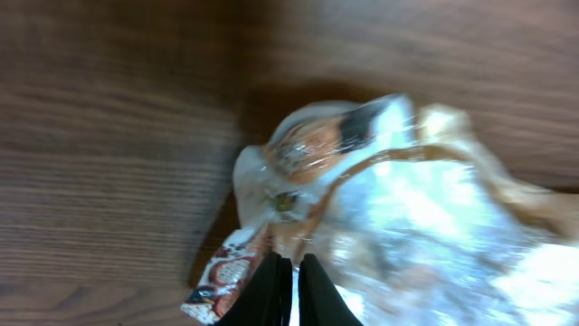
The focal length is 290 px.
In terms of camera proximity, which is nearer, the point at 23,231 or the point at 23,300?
the point at 23,231

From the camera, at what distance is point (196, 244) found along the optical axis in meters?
0.140

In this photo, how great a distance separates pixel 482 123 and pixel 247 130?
3.56 inches

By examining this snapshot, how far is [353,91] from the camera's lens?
10.4 centimetres

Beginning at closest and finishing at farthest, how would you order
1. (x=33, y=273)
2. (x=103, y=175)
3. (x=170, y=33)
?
(x=170, y=33), (x=103, y=175), (x=33, y=273)

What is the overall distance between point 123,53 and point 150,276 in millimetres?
110

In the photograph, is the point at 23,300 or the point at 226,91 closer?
the point at 226,91

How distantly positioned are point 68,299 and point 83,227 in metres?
0.057

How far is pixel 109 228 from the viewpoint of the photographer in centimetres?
13.2

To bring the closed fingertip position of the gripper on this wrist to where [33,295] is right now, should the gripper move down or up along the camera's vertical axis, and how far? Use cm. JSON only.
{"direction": "down", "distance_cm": 3.6}

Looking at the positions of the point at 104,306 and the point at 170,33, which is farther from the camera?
the point at 104,306

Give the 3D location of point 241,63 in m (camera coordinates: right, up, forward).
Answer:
(-0.017, 0.033, 0.098)

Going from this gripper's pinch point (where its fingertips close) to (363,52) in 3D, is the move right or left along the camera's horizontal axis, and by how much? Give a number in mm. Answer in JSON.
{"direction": "right", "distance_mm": 25}

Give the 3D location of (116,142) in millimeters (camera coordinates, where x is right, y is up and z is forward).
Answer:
(-67, 8, 111)

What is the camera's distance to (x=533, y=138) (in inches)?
4.60

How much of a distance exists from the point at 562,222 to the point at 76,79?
0.676ft

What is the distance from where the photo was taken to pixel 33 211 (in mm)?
125

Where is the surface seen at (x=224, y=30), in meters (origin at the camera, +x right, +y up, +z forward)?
(-0.021, 0.042, 0.092)

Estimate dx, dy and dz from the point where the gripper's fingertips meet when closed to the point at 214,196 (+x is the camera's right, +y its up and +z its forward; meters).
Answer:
(-0.032, 0.020, 0.030)

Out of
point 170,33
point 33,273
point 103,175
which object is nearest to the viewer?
point 170,33

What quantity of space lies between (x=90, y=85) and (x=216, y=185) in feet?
0.186

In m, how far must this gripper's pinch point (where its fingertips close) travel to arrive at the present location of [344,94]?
0.062

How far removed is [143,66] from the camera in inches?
3.82

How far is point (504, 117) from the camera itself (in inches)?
4.39

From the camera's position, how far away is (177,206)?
0.127m

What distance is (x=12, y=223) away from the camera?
0.128 meters
